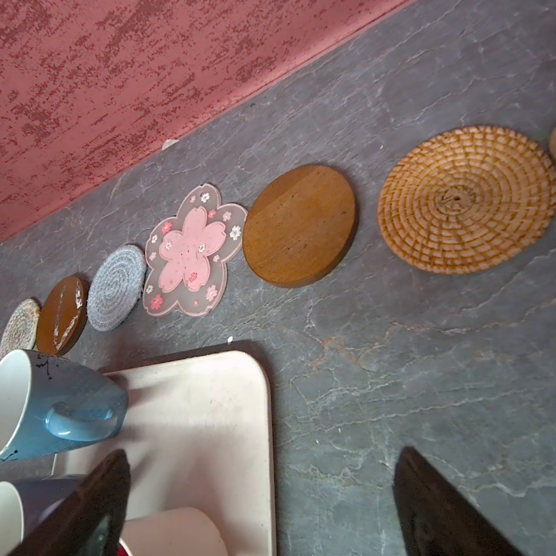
(1) Current distance from fingertips to the round brown wooden coaster at 300,227?
Solution: 8.6 inches
(2) In the camera on the hand, the woven wicker disc at 468,197 is how much up or down from the gripper center line?
Solution: 1.5 inches up
(3) Relative to the gripper, how far over to the left or right is the pink flower coaster at 196,239?
Solution: 2.8 inches left
